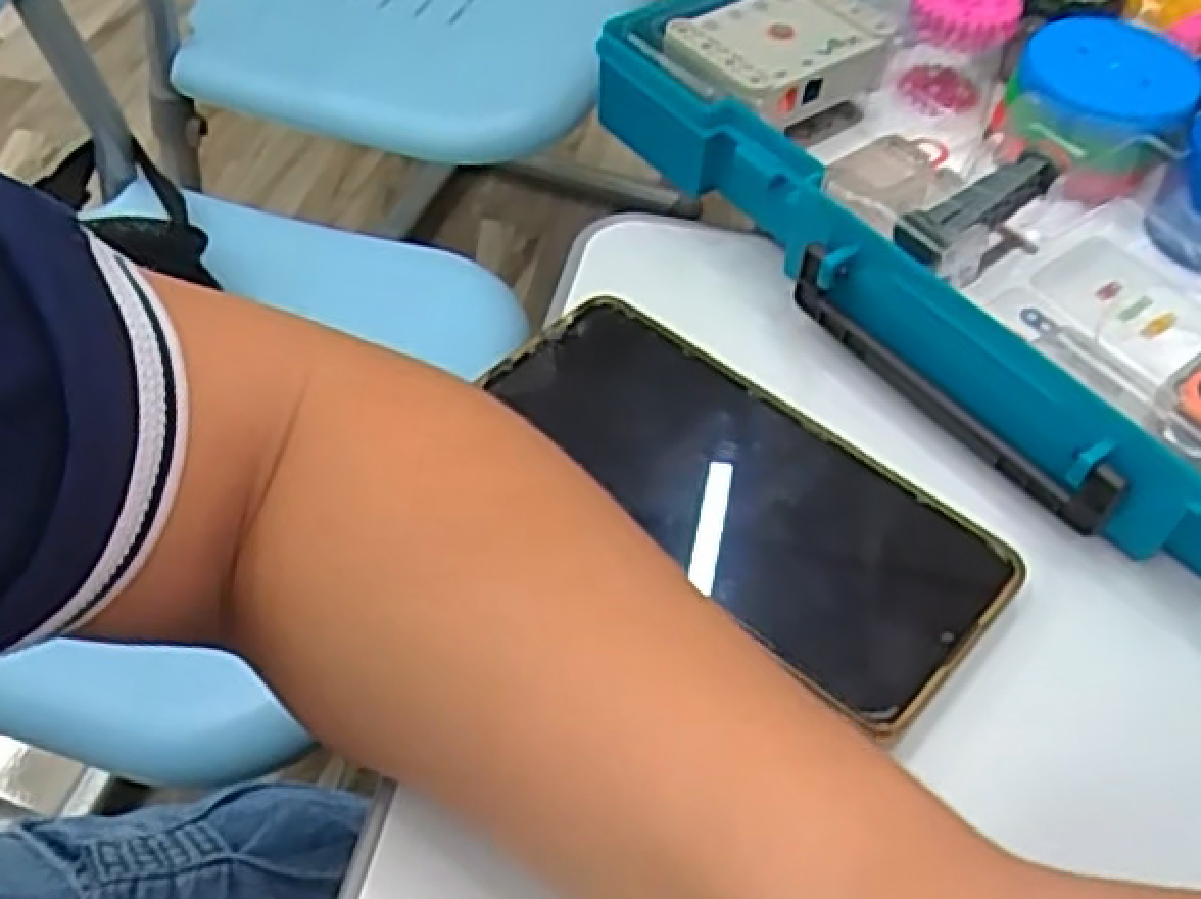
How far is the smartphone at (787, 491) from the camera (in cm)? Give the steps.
Edges: (547, 326), (962, 659)
Physical size parallel to the image plane: about 15.3 cm
Size in pixels = sqrt((962 - 547)^2 + (659 - 326)^2) = 532 px
Focal length: about 1130 px
Distance = focal length * physical size / size in pixels = 1130 * 15.3 / 532 = 32.5 cm
